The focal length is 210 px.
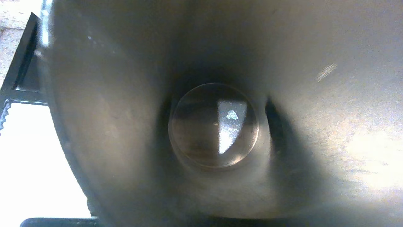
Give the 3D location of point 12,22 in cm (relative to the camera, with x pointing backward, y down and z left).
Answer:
(-23.2, -10.6, 21.5)

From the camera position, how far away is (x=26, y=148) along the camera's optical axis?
0.465ft

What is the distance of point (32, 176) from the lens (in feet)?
0.450

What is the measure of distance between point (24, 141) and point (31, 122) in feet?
0.046

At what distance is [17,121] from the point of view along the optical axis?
5.71 inches

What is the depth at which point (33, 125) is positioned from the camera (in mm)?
146

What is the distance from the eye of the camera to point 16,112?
0.479 ft

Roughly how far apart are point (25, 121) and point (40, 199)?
56 millimetres

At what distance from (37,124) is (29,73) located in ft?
0.138

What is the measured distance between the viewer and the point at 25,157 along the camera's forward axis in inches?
5.51

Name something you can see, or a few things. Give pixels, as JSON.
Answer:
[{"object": "dark cup", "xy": [214, 126]}]

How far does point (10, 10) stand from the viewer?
22.7 centimetres

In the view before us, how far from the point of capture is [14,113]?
14.6cm

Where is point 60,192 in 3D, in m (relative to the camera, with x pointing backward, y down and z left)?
(-0.136, 0.051, 0.094)
